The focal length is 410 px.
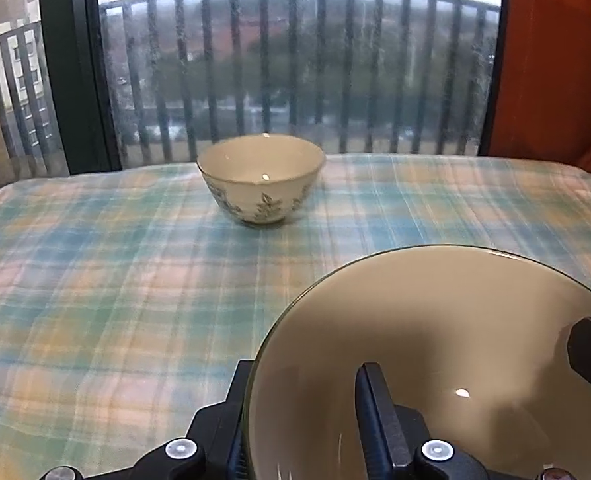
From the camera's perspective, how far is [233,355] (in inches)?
11.02

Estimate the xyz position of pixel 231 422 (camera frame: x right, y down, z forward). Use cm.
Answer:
(-1.5, 4.2, 8.6)

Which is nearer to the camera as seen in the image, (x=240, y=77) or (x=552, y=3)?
(x=552, y=3)

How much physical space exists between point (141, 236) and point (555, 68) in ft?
1.955

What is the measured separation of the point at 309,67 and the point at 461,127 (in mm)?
297

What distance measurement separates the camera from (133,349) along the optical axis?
281 mm

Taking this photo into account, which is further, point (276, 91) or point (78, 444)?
point (276, 91)

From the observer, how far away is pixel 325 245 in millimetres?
388

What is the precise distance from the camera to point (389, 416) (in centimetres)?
8.7

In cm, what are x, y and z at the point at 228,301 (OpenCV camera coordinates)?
(-5.5, 4.9, 32.6)

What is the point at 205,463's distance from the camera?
7.3 cm

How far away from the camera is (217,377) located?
0.264 m

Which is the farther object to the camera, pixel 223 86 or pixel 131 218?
pixel 223 86

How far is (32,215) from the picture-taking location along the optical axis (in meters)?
0.447

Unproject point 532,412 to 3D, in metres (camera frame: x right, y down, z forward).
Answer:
(0.088, 0.063, 0.123)

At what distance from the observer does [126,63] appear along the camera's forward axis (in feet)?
2.071

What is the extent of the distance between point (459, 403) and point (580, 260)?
34.5 cm

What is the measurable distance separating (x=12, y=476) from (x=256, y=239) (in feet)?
0.986

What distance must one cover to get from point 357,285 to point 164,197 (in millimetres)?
387

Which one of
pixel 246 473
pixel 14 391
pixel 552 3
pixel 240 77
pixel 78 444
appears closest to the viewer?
pixel 246 473

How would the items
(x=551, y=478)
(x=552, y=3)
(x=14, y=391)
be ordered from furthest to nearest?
(x=552, y=3)
(x=14, y=391)
(x=551, y=478)

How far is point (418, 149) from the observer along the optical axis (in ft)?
2.378

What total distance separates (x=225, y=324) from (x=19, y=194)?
421 millimetres
